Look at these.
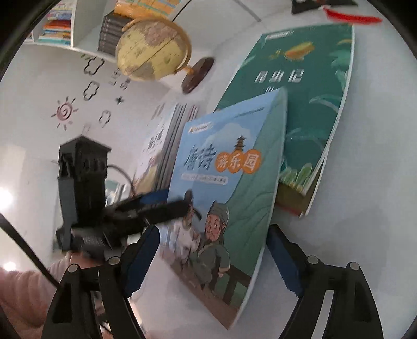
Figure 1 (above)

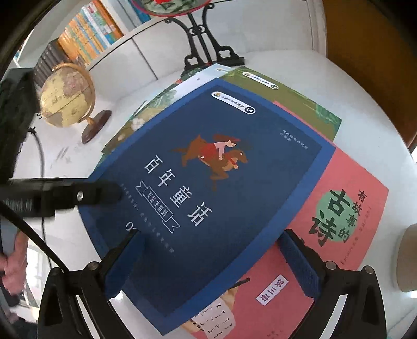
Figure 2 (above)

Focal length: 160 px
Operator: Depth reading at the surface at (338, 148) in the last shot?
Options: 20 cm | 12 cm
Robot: 12 cm
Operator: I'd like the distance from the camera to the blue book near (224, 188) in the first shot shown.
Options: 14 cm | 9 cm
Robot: 14 cm
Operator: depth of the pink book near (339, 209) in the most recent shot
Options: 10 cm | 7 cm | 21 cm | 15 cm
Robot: 10 cm
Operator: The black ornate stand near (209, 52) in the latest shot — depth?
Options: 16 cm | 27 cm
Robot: 27 cm
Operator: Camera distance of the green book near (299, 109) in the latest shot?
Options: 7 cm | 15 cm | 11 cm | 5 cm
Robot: 15 cm
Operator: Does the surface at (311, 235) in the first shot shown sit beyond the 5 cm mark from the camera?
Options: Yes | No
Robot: Yes
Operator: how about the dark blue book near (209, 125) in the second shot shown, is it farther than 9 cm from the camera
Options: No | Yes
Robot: Yes
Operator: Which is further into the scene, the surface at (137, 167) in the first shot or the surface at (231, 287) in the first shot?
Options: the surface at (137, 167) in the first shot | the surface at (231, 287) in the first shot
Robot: the surface at (137, 167) in the first shot
